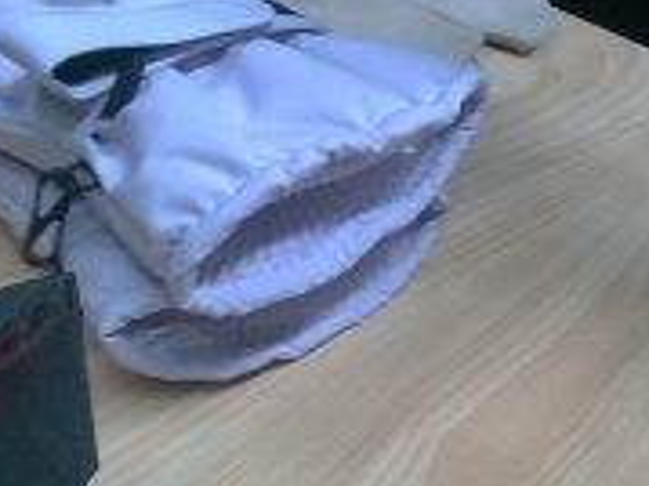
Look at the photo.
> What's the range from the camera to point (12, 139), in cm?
Around 21.5 cm.
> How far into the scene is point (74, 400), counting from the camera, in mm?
Roughly 88 mm.
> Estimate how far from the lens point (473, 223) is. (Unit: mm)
Depth: 284 mm.
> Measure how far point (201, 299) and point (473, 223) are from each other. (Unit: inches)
Around 5.2 in, point to point.
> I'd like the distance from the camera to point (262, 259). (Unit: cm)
Somewhere near 19.2 cm.
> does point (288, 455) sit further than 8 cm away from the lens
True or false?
True.
